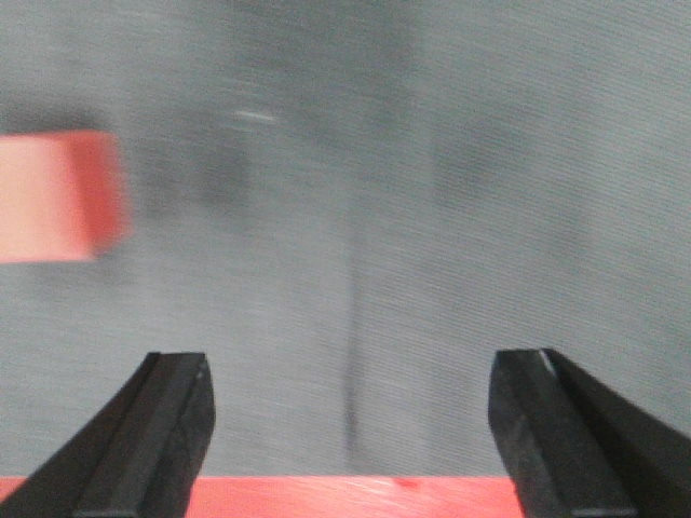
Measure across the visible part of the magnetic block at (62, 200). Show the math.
Actual span ~ 3.6 cm
Edges: (60, 131), (64, 260)
Apparent span = sqrt((64 - 60)**2 + (260 - 131)**2) = 129 px
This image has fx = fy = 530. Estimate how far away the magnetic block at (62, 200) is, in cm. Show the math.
Distance = focal length * actual span / apparent span = 530 * 3.6 / 129 = 14.8 cm
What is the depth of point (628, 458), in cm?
7.7
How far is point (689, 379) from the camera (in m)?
0.20
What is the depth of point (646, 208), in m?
0.18
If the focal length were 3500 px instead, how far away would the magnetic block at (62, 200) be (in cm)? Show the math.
Distance = focal length * actual span / apparent span = 3500 * 3.6 / 129 = 97.7 cm
